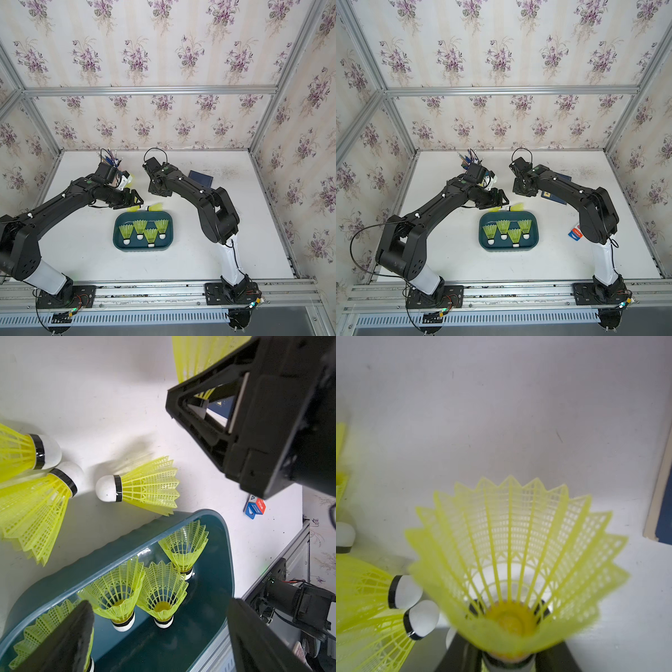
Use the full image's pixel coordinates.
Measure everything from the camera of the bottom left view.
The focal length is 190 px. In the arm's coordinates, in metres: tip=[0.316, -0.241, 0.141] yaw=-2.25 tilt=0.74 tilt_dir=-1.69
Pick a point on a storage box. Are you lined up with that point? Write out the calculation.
Storage box: pixel (224, 563)
Spot straight below the gripper: (113, 564)
Gap right in the picture ≈ 0.160 m
Gap up in the picture ≈ -0.044 m
Picture right, in the arm's axes = (cos(yaw), sin(yaw)) = (cos(-2.25), sin(-2.25)) = (-0.628, -0.778)
Picture up, in the arm's axes = (-sin(yaw), cos(yaw)) = (0.778, -0.628)
Move = gap right × picture right + gap up × picture up = 0.160 × (-0.628, -0.778) + (-0.044) × (0.778, -0.628) = (-0.135, -0.097) m
Goal = tip + move = (0.316, -0.241) + (-0.135, -0.097) = (0.181, -0.338) m
Distance to move = √((-0.135)² + (-0.097)²) = 0.166 m
Lined up (within 0.02 m)? 0.166 ≥ 0.02, so no
